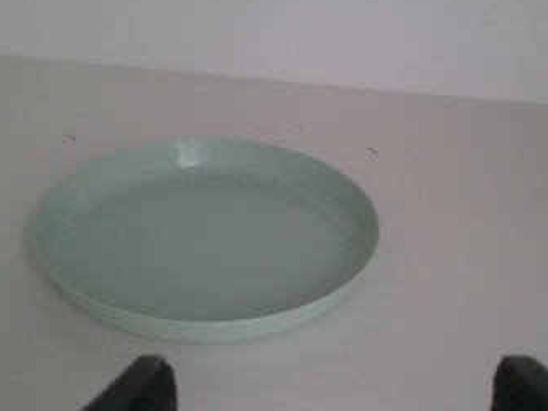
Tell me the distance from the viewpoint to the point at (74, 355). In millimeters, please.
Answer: ~331 mm.
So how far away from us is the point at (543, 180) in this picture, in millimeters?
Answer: ~503 mm.
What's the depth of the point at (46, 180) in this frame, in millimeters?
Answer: ~468 mm.
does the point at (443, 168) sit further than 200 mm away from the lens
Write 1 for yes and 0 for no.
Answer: 1
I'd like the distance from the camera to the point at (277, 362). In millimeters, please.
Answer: ~333 mm.
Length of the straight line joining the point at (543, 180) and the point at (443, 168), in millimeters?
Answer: ~67 mm.
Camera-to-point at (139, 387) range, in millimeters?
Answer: ~101 mm.
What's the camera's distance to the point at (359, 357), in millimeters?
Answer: ~338 mm.
